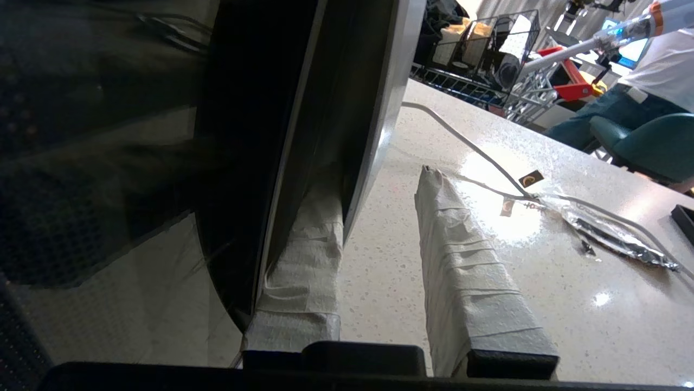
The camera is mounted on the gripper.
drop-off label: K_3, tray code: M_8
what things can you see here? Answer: taped gripper fingers, dark glossy object, cable, shiny wrapper, wire basket, green chair, person
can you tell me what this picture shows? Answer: a gripper with two tape-wrapped fingers is over a pale speckled surface, with a big dark glossy object on the left and a cable, a shiny wrapper, a wire basket and a person by a green chair further off.
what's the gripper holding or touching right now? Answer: there's nothing clearly held between its fingers, though one finger is right up by a dark, silver-edged object.
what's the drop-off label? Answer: K_3
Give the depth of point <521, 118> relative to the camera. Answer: 1038 mm
